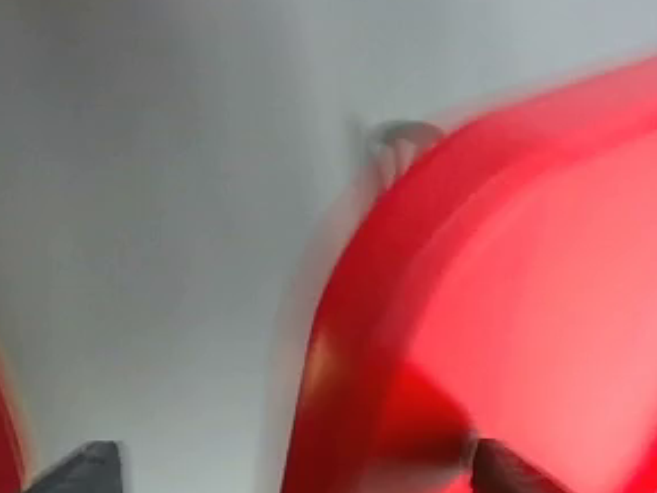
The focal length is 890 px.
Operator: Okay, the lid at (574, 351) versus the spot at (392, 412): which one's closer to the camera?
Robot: The spot at (392, 412)
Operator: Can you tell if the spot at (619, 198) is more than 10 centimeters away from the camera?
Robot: Yes
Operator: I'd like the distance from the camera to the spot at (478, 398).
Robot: 15.0 centimeters
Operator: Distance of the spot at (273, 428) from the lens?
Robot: 37.7 centimeters
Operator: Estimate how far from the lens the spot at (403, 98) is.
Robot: 43.5 centimeters
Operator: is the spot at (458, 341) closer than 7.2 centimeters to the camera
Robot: No
